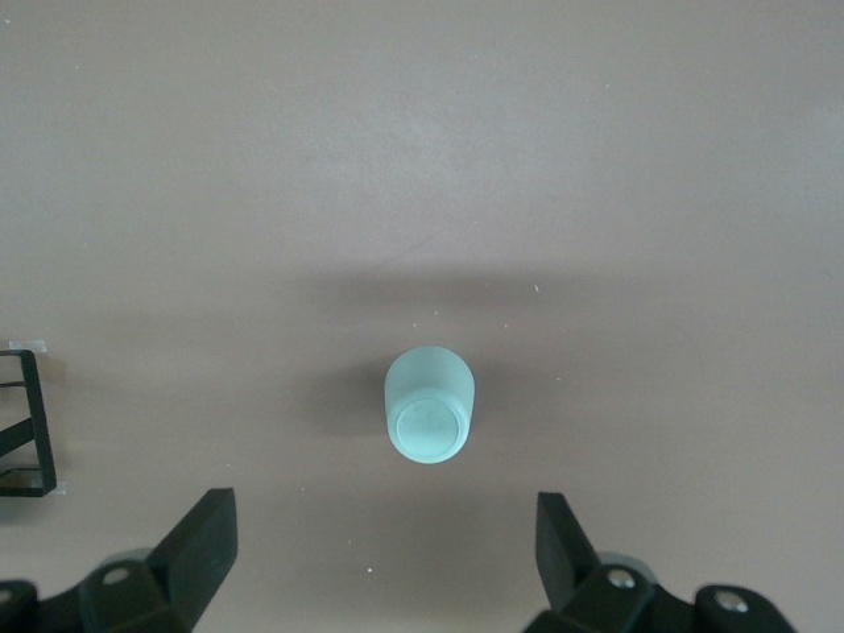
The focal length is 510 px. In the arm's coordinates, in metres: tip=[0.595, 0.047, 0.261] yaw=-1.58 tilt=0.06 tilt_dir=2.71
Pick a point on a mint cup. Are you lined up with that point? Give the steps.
Mint cup: pixel (429, 404)
Going straight down, the gripper lands at: (416, 336)
Error right in the image ≈ 0.011 m
Error up in the image ≈ -0.030 m
Image right, in the arm's axes = (cos(yaw), sin(yaw)) = (cos(-1.58), sin(-1.58)) = (-0.009, -1.000)
Image up, in the arm's axes = (-sin(yaw), cos(yaw)) = (1.000, -0.009)
Move = error right × image right + error up × image up = 0.011 × (-0.009, -1.000) + (-0.030) × (1.000, -0.009) = (-0.030, -0.011) m
Target = tip + move = (0.595, 0.047) + (-0.030, -0.011) = (0.565, 0.036) m
Length of the move = √((-0.030)² + (-0.011)²) = 0.032 m
Lined up (within 0.02 m)? 0.032 ≥ 0.02, so no
